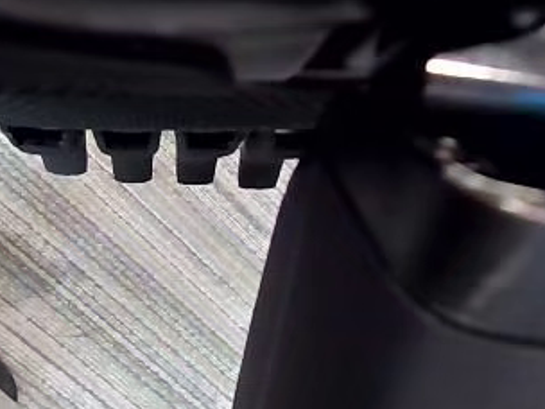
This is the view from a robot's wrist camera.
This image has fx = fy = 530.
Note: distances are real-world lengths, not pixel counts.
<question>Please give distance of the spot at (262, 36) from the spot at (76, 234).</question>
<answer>44.5 cm.</answer>
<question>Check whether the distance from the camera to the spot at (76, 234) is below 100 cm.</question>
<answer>Yes.</answer>
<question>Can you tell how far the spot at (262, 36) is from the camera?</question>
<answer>4.8 cm.</answer>
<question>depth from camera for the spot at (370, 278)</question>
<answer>4.6 cm.</answer>
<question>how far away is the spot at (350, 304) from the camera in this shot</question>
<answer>4.7 cm.</answer>
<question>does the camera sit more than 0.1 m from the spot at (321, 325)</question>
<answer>No.</answer>
